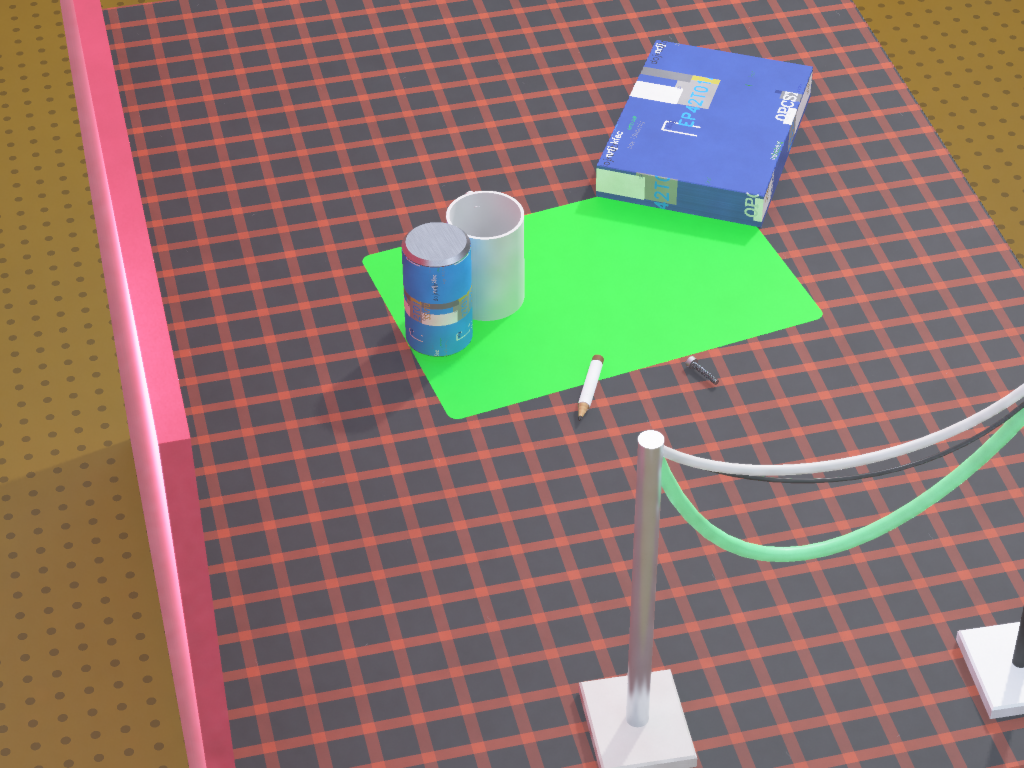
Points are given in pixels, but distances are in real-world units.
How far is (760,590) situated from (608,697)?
0.631 ft

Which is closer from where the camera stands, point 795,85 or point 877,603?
point 877,603

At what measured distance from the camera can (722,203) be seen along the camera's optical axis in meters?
2.410

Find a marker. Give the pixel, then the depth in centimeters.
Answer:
[590, 384], 222.2 centimeters

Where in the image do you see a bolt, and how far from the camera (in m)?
(700, 369), 2.243 m

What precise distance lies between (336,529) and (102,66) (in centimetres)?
55.0

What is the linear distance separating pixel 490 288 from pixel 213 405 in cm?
29.4

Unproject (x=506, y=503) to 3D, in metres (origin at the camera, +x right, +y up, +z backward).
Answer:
(-0.005, -0.109, -2.122)

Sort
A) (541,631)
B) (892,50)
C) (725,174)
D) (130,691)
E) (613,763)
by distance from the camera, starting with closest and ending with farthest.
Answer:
1. (613,763)
2. (541,631)
3. (725,174)
4. (130,691)
5. (892,50)

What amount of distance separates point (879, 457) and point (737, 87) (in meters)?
0.862

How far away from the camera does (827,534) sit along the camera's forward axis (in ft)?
6.861

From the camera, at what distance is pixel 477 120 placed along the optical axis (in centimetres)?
255.7

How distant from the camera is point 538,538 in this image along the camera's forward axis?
208.9 cm

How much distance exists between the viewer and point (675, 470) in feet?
7.062

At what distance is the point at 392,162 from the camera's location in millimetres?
2501

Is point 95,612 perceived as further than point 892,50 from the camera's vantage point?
No

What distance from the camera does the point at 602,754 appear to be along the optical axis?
189.0 cm

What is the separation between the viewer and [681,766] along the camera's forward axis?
1.893 m

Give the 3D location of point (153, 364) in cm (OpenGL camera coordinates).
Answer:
(-22.7, 1.2, -147.2)
